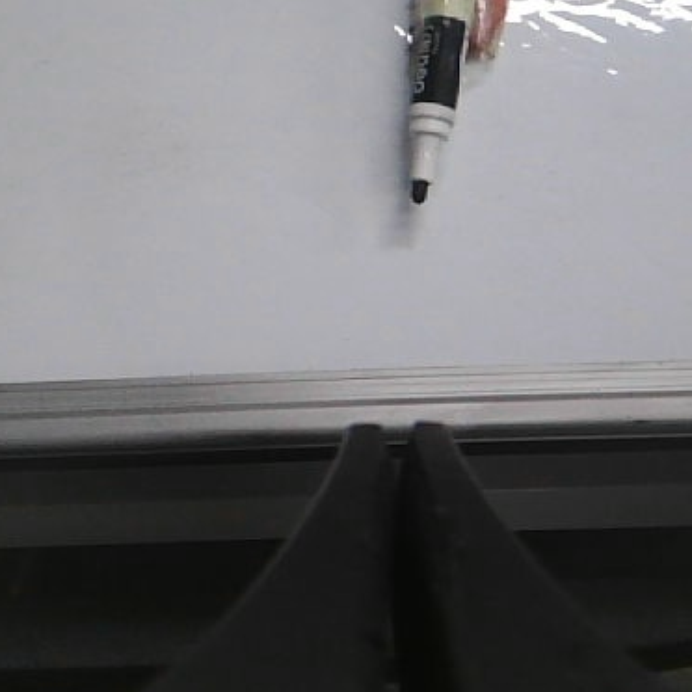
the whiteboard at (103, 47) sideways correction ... left 92mm
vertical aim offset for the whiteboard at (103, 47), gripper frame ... up 22mm
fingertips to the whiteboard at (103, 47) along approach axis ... 206mm
